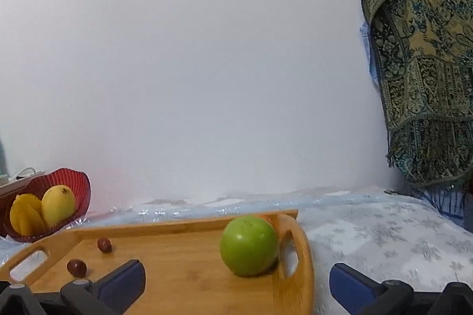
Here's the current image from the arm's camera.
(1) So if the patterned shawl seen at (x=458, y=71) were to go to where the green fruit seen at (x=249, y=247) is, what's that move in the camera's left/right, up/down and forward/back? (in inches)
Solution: left 20.0, down 13.2, back 9.7
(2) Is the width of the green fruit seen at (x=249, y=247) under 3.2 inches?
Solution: Yes.
